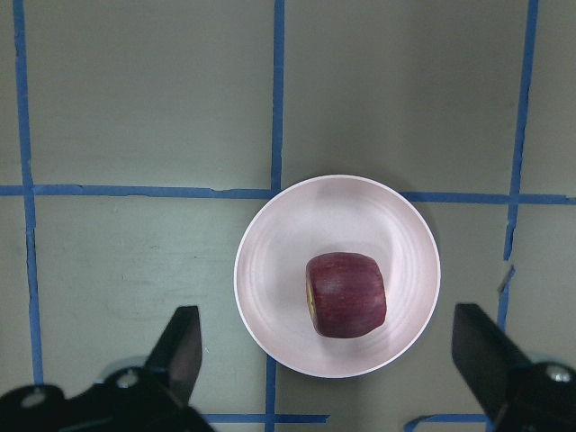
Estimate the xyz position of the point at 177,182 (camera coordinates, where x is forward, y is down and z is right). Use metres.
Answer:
(0.412, -0.031, -0.115)

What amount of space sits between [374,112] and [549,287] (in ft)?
0.851

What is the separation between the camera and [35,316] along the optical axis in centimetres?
42.6

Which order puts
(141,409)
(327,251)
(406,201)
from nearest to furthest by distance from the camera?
(141,409) → (406,201) → (327,251)

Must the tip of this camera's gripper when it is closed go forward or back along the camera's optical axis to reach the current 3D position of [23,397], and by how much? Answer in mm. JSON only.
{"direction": "back", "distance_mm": 67}

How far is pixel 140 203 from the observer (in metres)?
0.414

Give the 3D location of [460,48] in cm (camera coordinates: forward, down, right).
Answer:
(40.4, -15.9, 15.8)

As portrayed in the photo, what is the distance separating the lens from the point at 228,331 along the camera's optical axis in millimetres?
435

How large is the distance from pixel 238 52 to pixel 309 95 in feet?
0.256

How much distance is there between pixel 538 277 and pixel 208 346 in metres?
0.351

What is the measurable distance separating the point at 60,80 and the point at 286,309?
0.309 metres

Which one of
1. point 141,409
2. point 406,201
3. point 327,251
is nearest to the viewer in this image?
point 141,409

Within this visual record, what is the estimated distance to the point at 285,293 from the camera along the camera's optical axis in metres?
0.425

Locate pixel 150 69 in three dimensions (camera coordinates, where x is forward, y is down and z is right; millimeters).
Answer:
(397, -136, -136)

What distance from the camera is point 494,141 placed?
41.7cm

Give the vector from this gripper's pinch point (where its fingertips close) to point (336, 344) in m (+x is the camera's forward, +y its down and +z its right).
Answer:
(0.272, 0.094, 0.030)

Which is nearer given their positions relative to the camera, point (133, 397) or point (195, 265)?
point (133, 397)

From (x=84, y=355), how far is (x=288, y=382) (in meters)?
0.213

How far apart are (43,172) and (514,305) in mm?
494

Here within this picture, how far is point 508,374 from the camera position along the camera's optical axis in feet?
0.356

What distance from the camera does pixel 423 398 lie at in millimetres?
452

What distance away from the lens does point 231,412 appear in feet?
1.470

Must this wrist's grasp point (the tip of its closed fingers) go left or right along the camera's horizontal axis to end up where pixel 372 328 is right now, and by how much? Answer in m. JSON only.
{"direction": "right", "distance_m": 0.055}

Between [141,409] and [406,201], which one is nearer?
[141,409]

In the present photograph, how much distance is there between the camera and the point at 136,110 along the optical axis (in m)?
0.402

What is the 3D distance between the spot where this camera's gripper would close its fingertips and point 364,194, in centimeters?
25.8
